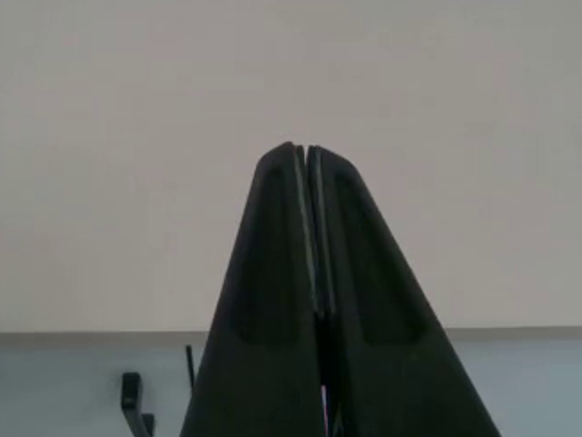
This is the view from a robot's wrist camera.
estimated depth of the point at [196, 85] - 42 centimetres
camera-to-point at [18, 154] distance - 37 centimetres
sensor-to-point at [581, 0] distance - 51 centimetres
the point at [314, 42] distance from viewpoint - 46 centimetres
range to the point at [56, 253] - 33 centimetres
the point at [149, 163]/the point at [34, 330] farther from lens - the point at [149, 163]
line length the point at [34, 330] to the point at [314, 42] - 29 centimetres
